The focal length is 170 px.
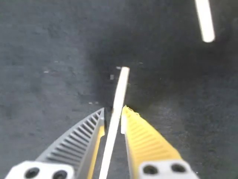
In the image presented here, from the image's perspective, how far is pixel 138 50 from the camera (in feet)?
0.372

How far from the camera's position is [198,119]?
13.4 cm

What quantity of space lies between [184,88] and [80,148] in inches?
3.27

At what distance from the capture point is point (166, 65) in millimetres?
117

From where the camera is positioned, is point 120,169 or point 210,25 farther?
point 120,169

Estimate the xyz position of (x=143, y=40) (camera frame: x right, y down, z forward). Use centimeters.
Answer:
(1.8, -3.1, 11.1)

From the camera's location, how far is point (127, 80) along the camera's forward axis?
122 mm

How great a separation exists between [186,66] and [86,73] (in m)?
0.070

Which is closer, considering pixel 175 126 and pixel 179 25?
pixel 179 25

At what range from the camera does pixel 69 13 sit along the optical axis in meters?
0.107

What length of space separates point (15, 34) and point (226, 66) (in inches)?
5.66

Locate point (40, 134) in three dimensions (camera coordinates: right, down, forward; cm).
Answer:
(-6.4, 4.0, 14.6)

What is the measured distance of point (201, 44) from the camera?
0.111 metres

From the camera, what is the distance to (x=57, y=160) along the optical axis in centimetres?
8.0

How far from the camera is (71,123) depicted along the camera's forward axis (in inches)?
5.53

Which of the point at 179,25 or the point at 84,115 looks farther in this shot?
the point at 84,115

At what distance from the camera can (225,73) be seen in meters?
0.118

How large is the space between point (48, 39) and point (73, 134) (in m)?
0.064

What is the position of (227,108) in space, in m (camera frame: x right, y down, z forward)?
(0.086, 0.016, 0.129)

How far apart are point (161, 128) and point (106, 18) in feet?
0.308

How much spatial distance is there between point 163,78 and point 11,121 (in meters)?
0.127
